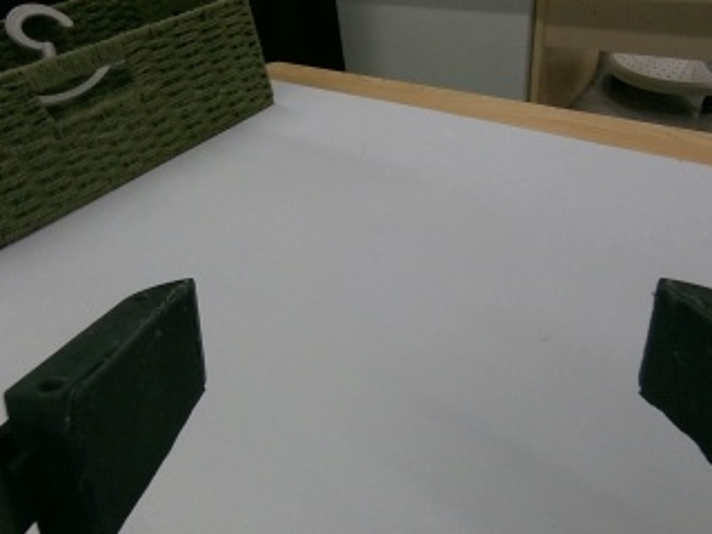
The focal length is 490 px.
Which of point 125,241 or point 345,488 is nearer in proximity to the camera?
point 345,488

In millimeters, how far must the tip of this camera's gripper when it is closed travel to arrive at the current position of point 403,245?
232

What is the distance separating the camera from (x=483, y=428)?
9.02 inches

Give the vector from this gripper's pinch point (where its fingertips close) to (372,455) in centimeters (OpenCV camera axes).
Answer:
(-0.6, 8.2, 11.6)

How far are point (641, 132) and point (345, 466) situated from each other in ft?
1.340

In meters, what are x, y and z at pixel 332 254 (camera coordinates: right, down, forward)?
(-0.016, -0.009, 0.346)

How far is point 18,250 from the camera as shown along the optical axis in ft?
1.367

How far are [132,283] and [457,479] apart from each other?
0.265m

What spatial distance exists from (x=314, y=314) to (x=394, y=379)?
7.2 cm

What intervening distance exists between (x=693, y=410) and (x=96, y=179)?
0.490m

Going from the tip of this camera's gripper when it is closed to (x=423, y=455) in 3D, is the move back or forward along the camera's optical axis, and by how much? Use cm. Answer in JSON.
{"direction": "forward", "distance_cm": 11.2}

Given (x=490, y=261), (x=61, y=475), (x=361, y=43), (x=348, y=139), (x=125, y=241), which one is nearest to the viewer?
(x=61, y=475)

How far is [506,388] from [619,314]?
8.3cm

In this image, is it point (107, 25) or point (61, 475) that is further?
point (107, 25)

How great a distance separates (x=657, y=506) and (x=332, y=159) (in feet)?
1.176

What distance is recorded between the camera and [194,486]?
231 mm

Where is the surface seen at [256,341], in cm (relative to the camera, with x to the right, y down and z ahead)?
(-5.9, 4.5, 29.5)

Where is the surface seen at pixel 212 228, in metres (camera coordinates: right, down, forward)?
(-0.115, -0.031, 0.395)

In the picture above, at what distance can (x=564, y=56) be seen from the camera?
1.521 m

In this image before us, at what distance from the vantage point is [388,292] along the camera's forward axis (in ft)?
1.013

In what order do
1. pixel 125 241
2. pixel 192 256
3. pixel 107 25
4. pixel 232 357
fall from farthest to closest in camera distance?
pixel 107 25, pixel 125 241, pixel 192 256, pixel 232 357

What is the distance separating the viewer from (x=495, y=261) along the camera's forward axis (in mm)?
315

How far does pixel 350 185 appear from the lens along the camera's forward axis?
1.351ft

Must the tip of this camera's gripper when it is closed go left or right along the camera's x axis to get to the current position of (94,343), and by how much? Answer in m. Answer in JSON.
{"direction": "left", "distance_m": 0.051}

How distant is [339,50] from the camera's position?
61.30 inches

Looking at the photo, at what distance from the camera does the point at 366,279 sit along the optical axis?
1.055 feet

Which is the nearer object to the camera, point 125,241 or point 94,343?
point 94,343
